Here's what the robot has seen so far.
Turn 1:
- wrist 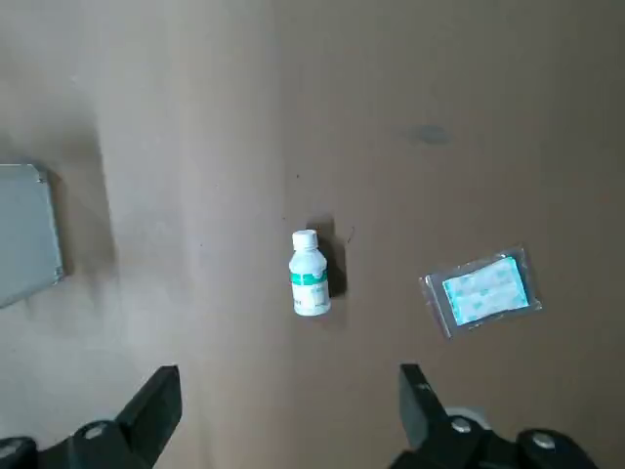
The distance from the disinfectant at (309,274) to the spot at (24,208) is 0.35 m.
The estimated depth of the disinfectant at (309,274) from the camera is 0.44 m.
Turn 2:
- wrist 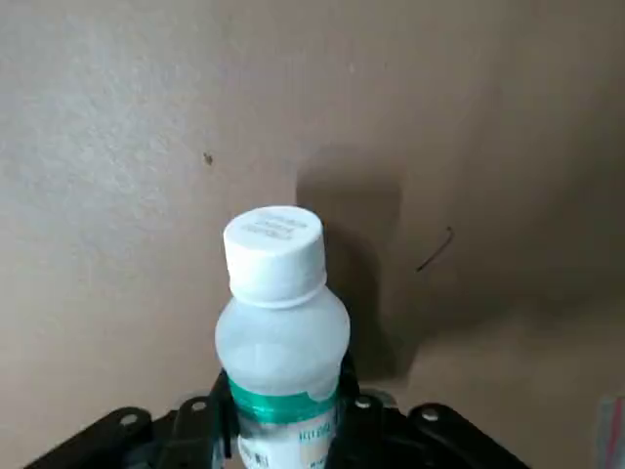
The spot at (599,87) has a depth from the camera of 0.10 m.
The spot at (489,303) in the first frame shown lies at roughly 0.47 m from the camera.
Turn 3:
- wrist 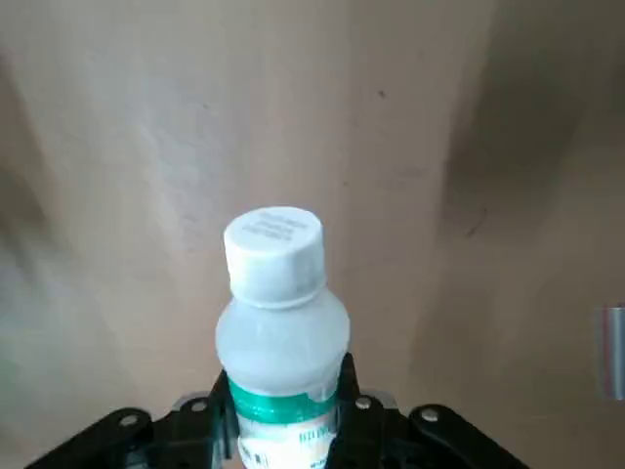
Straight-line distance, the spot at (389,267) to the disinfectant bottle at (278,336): 0.15 m.
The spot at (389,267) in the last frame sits 0.25 m from the camera.
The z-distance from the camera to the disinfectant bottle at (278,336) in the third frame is 0.11 m.
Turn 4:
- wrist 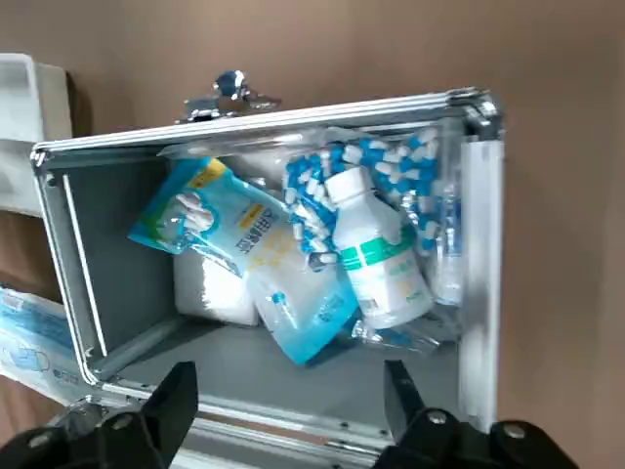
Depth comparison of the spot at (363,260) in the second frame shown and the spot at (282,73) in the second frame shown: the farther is the spot at (363,260) in the second frame shown.
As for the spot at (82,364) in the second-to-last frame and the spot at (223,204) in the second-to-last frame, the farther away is the spot at (82,364) in the second-to-last frame.
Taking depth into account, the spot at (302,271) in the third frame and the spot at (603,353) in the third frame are 0.26 m apart.
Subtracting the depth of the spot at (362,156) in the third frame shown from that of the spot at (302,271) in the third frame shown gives -0.11 m.
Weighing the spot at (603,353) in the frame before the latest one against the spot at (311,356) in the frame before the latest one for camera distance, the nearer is the spot at (311,356) in the frame before the latest one.
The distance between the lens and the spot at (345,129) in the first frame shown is 0.44 m.
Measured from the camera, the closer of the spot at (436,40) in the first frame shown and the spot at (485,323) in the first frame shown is the spot at (436,40) in the first frame shown.
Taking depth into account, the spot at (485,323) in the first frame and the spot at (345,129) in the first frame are 0.30 m apart.
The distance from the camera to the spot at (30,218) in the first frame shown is 0.46 m.
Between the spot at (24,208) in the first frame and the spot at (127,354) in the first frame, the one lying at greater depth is the spot at (127,354) in the first frame.
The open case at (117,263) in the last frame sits 0.27 m from the camera.
